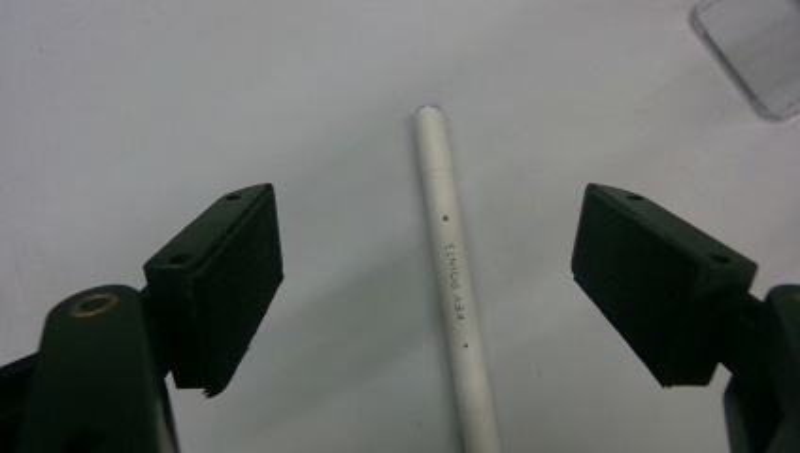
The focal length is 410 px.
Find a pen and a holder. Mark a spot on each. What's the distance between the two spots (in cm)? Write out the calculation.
Pen: at (453, 284), depth: about 15.7 cm
Holder: at (755, 48), depth: about 17.3 cm
Difference in the image plane: about 16.4 cm
Depth difference = 17.3 - 15.7 = 1.6 cm
Total distance = sqrt(difference in the image plane^2 + depth difference^2) = sqrt(16.4^2 + 1.6^2) = 16.5 cm
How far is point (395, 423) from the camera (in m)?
0.160
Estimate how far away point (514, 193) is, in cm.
17.1
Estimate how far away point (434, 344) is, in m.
0.163
